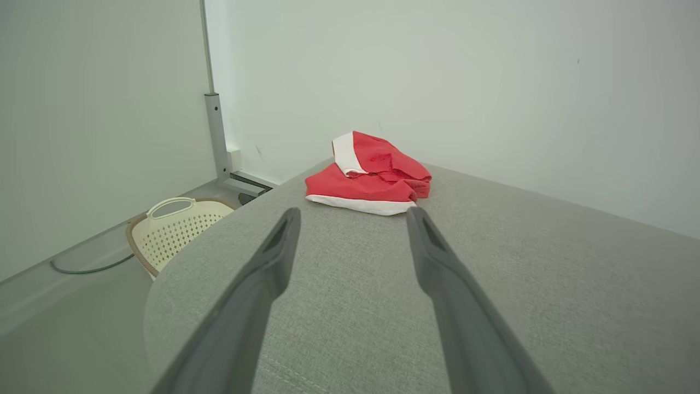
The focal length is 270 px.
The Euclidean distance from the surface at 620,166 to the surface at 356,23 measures 70.6 centimeters.
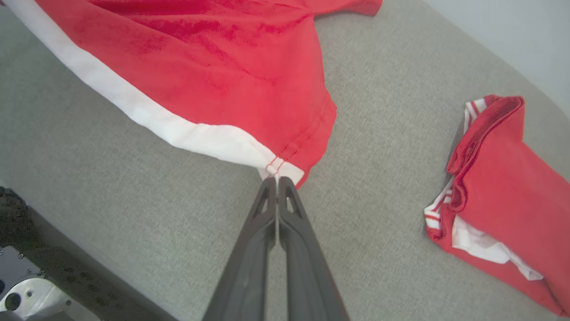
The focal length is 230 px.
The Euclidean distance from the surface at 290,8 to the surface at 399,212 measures 23.3 centimeters.
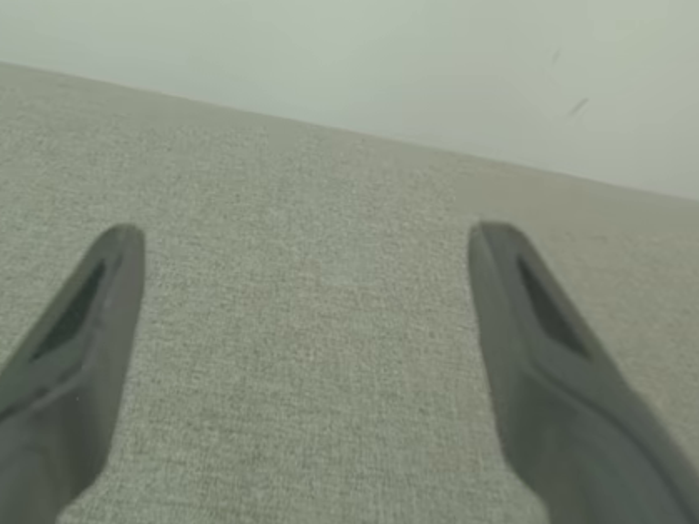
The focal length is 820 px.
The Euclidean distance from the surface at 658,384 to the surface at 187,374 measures 18.1 centimeters.
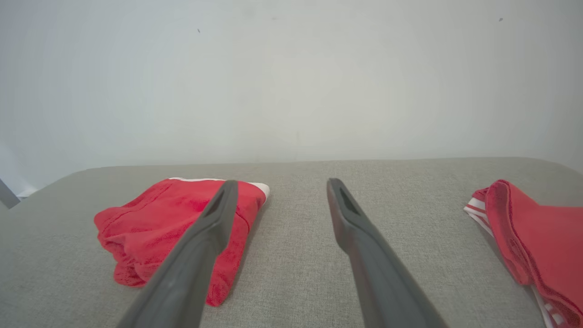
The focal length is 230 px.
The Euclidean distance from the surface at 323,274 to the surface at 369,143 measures 38.8 centimeters.
